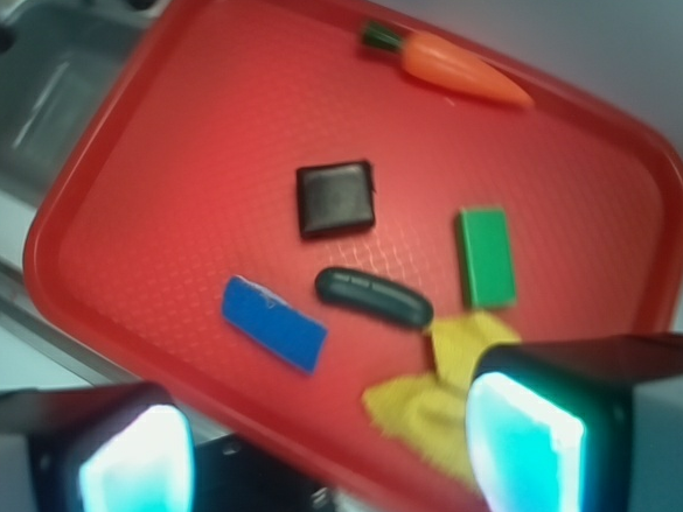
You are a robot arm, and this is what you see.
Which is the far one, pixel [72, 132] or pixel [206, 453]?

The farther one is pixel [72, 132].

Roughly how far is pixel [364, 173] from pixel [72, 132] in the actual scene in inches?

Approximately 8.8 inches.

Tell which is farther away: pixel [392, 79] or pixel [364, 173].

Pixel [392, 79] sits farther back.

